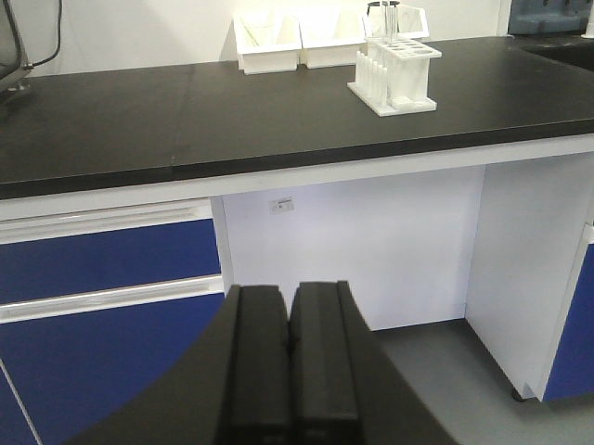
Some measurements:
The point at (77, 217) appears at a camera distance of 696 millimetres.
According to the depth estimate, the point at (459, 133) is 686 millimetres from the camera.
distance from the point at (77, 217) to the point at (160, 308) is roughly 205 millimetres
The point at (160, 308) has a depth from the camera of 779 millimetres.
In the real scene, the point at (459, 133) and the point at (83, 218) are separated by 579 millimetres, point to point.
